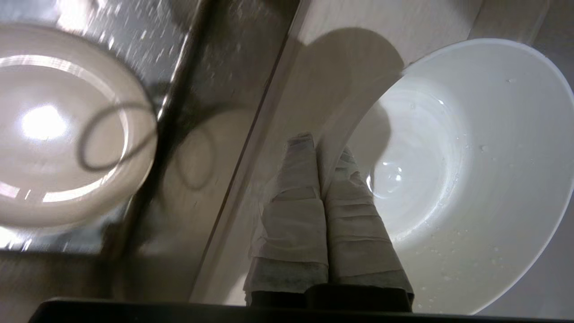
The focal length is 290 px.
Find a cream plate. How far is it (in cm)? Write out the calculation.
Position in the image: (78, 140)
Edge pixels: (78, 37), (78, 224)
Apparent span = 224 - 37 = 187 px
Real span ~ 19.9 cm
Depth = focal length * real span / apparent span = 290 * 19.9 / 187 = 30.9 cm
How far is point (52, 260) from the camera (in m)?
0.321
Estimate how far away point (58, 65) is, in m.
0.278
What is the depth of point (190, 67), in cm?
35.0
